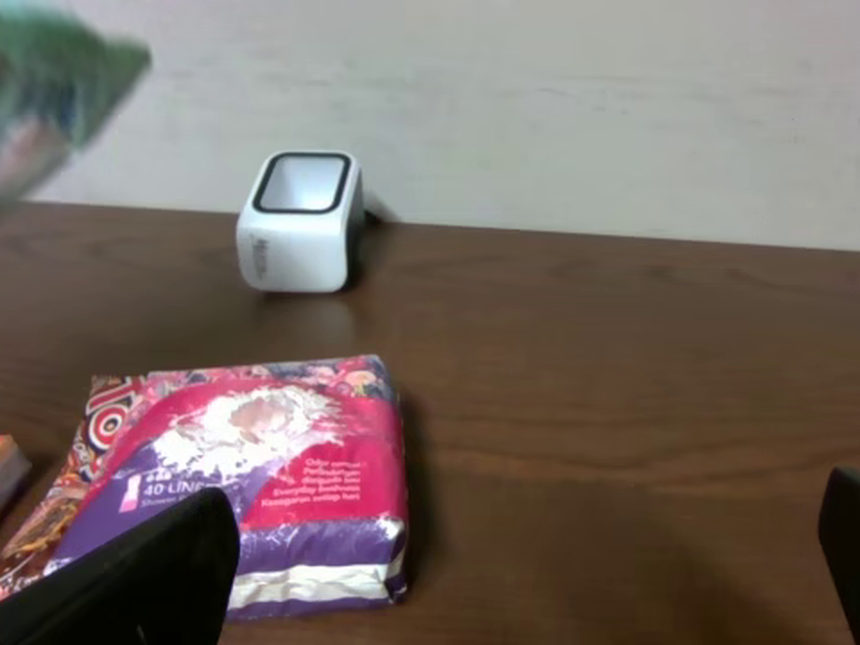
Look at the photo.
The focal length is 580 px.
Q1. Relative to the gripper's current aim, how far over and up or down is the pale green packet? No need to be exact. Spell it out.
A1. Left nineteen centimetres, up six centimetres

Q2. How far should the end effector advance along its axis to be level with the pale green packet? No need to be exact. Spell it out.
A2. Seventeen centimetres

